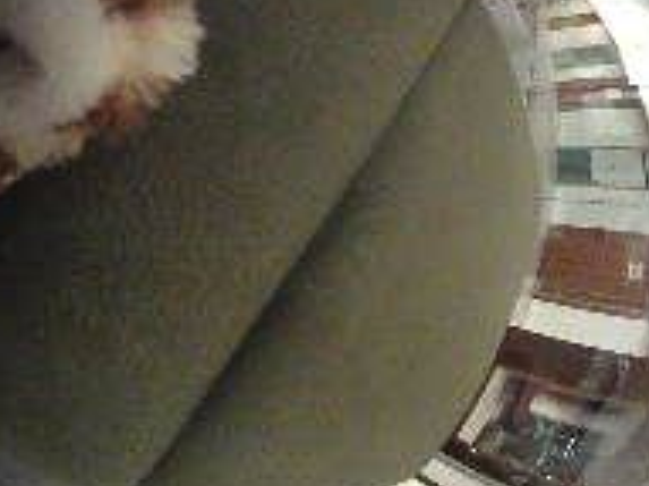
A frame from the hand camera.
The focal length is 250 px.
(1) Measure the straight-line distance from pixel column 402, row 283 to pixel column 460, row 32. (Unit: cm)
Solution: roughly 27cm
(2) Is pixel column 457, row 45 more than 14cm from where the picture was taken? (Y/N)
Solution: Y
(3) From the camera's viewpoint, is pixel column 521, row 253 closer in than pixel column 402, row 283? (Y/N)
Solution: N
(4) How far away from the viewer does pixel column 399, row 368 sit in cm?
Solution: roughly 21cm
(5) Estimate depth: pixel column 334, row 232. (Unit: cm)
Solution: roughly 14cm
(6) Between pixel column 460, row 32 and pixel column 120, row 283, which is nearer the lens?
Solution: pixel column 120, row 283
